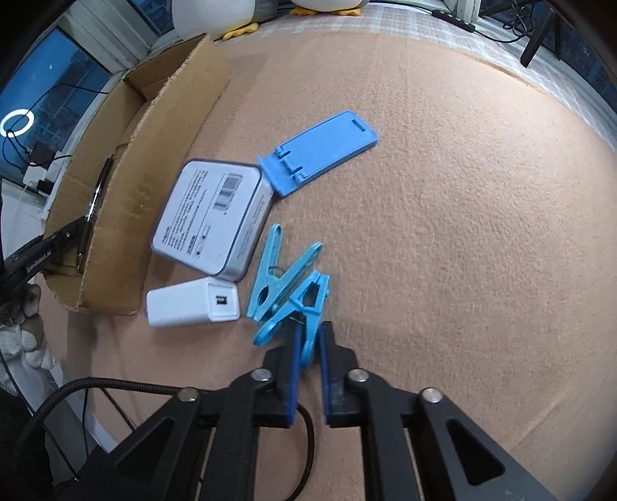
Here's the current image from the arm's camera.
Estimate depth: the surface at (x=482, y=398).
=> I'd estimate 102 millimetres.
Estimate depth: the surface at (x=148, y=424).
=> I'd estimate 48 millimetres.
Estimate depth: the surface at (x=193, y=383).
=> I'd estimate 140 millimetres.
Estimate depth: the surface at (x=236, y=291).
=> I'd estimate 141 millimetres.
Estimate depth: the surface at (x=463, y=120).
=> I'd estimate 130 millimetres.
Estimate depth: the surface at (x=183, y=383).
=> I'd estimate 142 millimetres.
